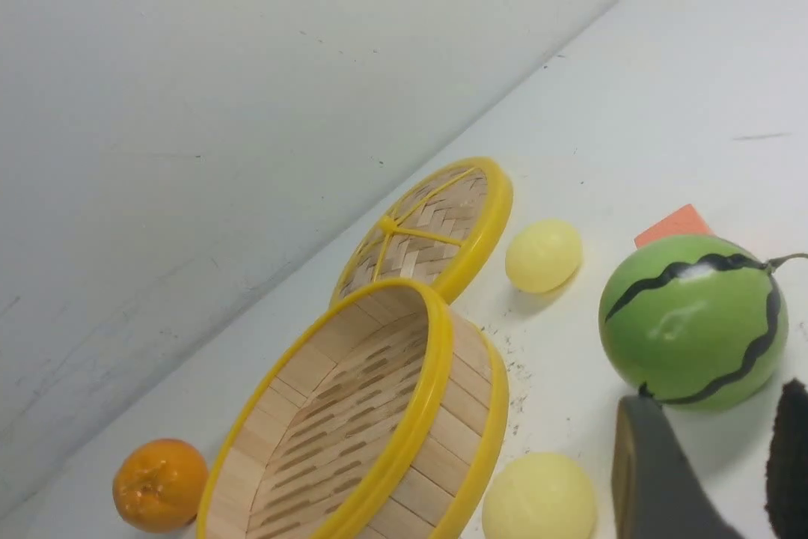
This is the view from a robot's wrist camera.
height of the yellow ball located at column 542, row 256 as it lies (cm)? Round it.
4 cm
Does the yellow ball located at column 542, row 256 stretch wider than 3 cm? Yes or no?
yes
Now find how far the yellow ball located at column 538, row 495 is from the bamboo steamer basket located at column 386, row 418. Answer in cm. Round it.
16 cm
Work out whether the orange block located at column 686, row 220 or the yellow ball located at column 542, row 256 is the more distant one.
the yellow ball
